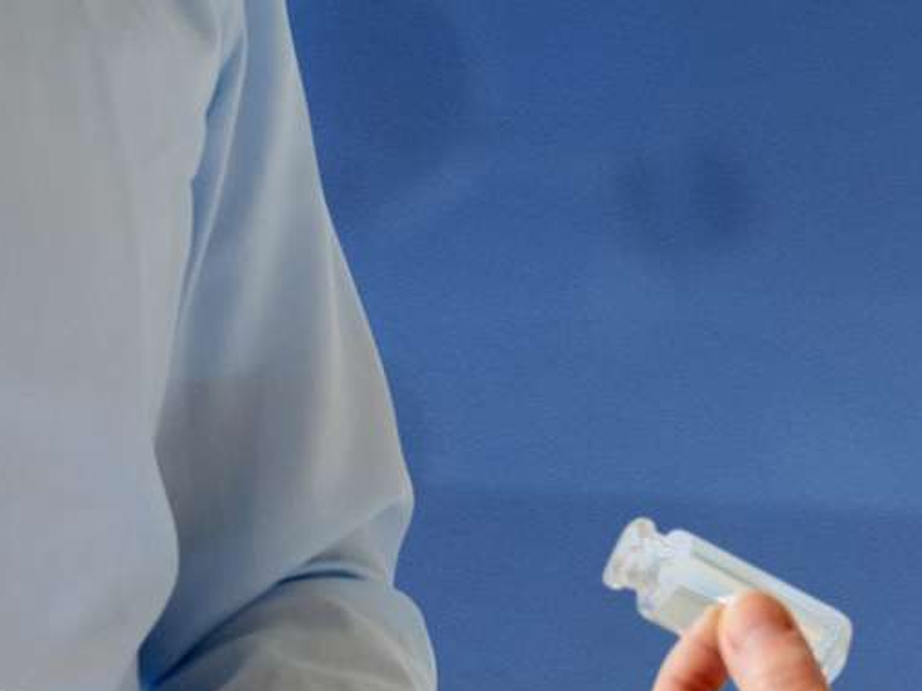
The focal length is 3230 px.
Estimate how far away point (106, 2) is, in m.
1.05
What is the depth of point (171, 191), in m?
1.07
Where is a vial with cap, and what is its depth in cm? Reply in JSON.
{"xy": [710, 582], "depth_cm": 72.2}
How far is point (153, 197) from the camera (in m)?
1.06
